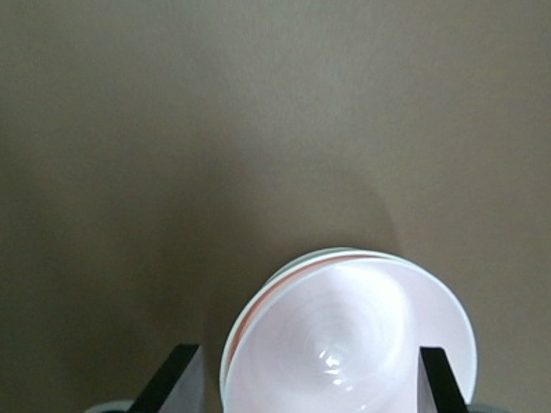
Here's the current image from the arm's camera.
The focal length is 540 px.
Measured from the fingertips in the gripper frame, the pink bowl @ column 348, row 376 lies 1.3 centimeters to the right, 5.6 centimeters down and 10.9 centimeters forward.
